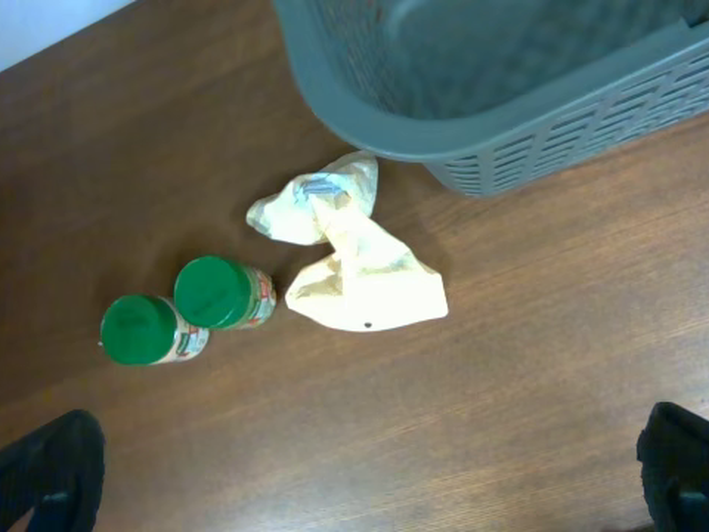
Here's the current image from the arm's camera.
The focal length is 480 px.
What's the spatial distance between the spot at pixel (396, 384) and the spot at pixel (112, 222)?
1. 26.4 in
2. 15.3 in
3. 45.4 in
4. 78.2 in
2
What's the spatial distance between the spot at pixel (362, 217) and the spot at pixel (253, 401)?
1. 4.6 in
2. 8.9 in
2
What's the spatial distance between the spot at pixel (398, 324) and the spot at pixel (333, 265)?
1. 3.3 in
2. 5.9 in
1
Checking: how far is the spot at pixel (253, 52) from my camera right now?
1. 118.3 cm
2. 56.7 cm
2
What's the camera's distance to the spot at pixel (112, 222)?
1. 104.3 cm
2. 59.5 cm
2
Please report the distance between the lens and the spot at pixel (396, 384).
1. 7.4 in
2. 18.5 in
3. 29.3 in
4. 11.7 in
2
